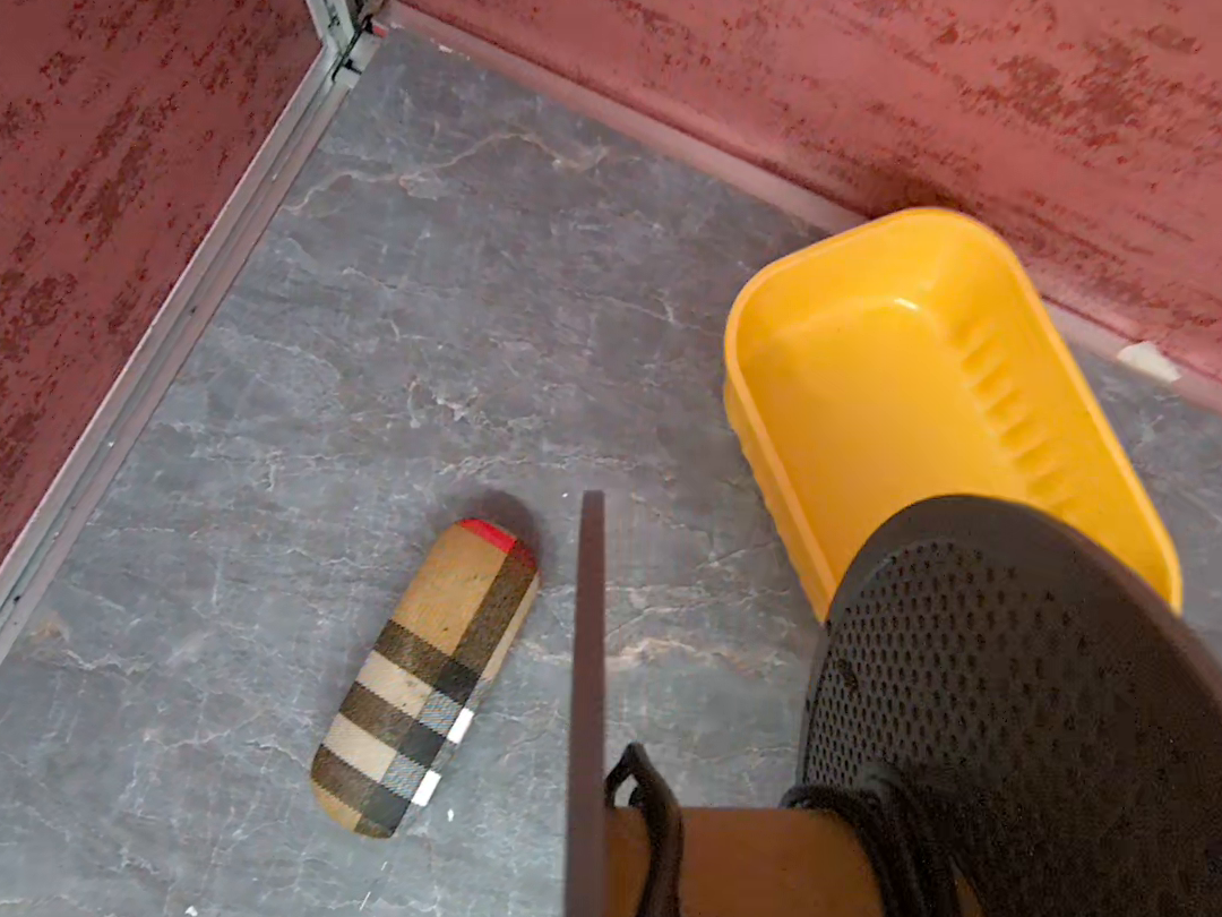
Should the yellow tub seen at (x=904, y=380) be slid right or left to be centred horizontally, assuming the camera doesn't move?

left

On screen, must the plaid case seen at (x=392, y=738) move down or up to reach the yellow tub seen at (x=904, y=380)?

up

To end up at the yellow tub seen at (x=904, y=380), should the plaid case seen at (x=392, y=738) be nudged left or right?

right

